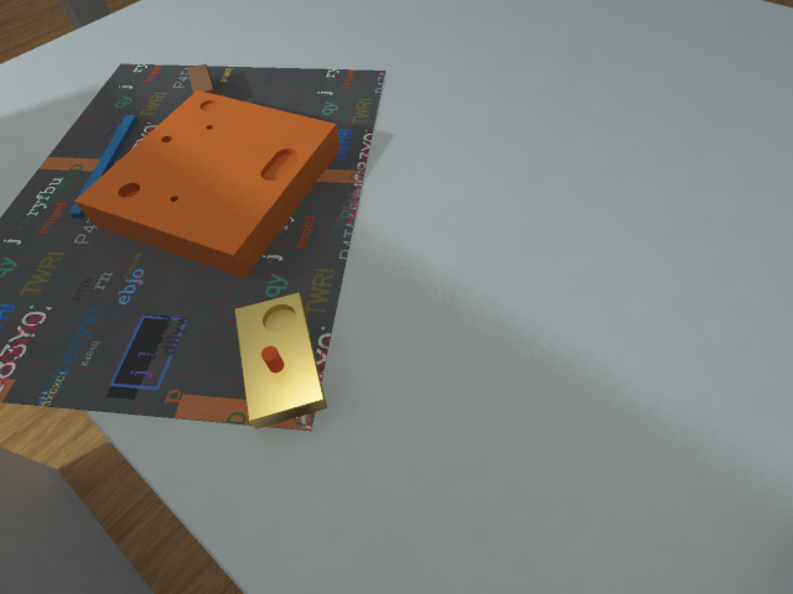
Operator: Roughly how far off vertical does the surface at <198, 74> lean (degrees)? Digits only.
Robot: 90
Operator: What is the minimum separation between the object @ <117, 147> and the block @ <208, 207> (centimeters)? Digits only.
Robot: 1.7
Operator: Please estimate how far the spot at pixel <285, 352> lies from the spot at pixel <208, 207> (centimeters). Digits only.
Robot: 17.5
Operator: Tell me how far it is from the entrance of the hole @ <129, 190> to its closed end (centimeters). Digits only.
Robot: 1.1
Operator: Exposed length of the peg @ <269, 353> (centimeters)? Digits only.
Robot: 2.2
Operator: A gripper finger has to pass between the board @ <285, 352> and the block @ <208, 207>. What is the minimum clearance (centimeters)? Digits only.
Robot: 4.6
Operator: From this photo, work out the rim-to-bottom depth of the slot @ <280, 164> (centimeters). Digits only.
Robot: 0.7
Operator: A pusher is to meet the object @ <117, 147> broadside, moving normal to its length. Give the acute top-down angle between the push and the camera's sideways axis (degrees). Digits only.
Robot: 5
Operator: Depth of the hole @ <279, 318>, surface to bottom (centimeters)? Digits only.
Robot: 0.8
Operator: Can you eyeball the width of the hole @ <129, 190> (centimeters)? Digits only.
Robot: 2.1
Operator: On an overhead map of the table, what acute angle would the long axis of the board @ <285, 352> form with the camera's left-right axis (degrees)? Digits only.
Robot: 73
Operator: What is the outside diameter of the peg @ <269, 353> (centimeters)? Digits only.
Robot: 1.2
